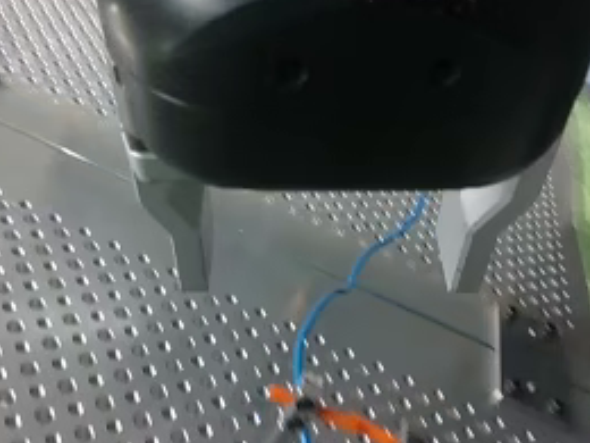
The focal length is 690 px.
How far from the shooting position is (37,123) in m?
0.494

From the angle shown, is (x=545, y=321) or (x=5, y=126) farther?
(x=545, y=321)

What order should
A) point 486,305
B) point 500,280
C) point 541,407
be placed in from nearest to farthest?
point 541,407
point 486,305
point 500,280

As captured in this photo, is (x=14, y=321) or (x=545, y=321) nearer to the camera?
(x=14, y=321)

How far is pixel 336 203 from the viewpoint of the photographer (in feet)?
1.830

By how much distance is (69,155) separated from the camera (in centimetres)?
47.9

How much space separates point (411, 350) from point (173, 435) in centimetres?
17.6

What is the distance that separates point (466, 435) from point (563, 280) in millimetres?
235

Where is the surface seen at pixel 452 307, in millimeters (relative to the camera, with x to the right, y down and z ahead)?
(114, 62, 499)

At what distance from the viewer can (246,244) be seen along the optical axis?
47.0 centimetres

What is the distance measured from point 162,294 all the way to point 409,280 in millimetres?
191

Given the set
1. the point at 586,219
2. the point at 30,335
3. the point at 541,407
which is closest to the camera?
the point at 30,335

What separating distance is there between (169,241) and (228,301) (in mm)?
57

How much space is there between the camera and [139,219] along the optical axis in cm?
45.1

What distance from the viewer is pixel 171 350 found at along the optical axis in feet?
1.215

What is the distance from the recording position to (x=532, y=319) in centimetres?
51.4

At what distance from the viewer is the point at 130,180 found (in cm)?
48.0

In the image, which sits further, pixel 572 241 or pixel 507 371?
pixel 572 241

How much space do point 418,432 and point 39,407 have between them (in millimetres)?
205

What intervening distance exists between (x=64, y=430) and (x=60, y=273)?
0.339 ft

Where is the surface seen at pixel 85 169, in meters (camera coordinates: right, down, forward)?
(-0.144, -0.036, 0.471)

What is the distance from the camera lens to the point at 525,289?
554 millimetres

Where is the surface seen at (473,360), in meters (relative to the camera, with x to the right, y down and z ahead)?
(0.118, 0.092, 0.460)
